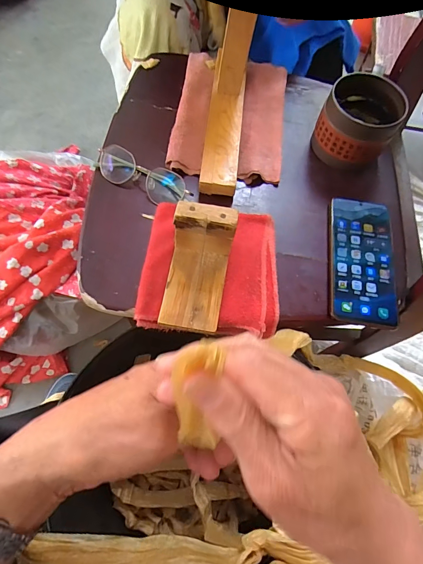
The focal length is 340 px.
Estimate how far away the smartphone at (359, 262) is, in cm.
40.2
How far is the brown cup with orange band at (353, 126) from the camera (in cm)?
44.7
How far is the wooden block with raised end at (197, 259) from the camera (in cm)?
33.5
